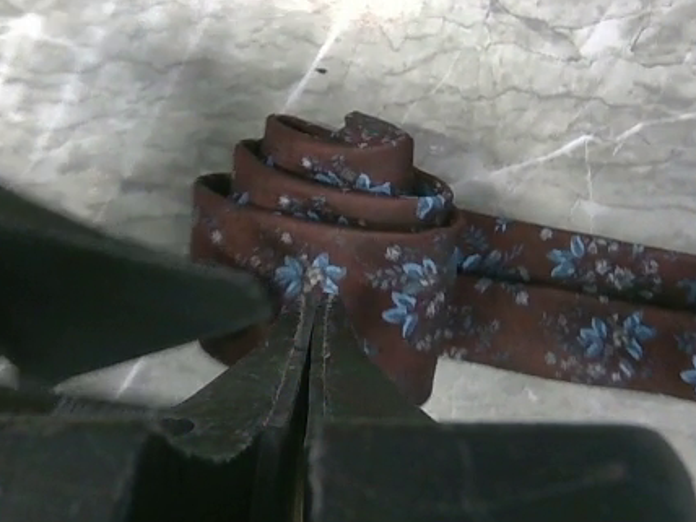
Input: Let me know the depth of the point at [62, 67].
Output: 23.1 cm
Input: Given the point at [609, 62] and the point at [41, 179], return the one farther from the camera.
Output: the point at [41, 179]
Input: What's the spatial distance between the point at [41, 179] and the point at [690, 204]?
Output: 23.0 cm
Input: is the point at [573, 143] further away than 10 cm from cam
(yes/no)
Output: yes
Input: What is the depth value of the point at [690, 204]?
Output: 19.0 cm
